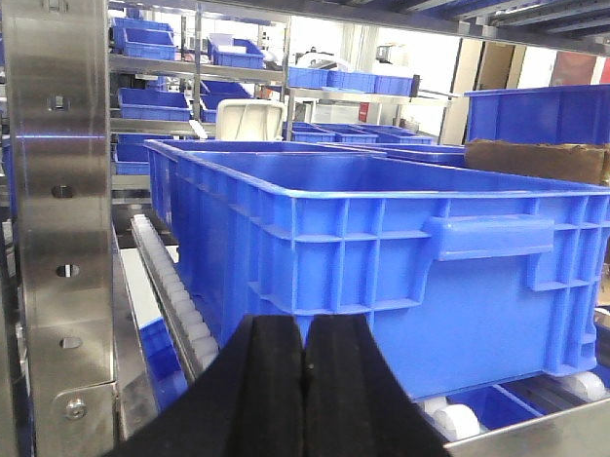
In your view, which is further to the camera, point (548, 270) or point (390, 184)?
point (390, 184)

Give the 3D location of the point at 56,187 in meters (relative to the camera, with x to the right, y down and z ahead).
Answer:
(-0.139, -0.023, 0.266)

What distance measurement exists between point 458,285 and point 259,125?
247.4 centimetres

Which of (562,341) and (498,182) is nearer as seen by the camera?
(562,341)

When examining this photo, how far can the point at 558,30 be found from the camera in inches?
51.42

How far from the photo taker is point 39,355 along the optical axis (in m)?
0.288

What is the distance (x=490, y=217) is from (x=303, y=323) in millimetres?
157

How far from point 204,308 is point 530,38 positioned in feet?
4.180

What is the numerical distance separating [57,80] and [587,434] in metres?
0.413

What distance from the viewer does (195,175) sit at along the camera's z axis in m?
0.519

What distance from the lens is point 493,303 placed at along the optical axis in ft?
1.266

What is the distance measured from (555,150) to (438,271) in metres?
0.428

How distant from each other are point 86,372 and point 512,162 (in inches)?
26.66

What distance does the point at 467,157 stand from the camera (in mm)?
873

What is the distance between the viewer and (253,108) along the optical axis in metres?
2.672

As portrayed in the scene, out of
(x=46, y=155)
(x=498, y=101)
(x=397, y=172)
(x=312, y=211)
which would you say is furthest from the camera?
(x=498, y=101)

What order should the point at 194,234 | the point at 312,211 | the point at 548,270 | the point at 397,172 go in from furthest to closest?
the point at 397,172, the point at 194,234, the point at 548,270, the point at 312,211

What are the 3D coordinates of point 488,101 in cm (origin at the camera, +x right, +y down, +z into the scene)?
(52.1, -36.0, 136.8)

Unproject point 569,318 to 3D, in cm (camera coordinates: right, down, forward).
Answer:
(23.3, 7.9, 43.5)

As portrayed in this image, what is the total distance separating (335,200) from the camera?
30.6cm

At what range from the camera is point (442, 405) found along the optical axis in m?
0.388

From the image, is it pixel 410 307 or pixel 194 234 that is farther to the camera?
pixel 194 234

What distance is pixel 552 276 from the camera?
0.409 m
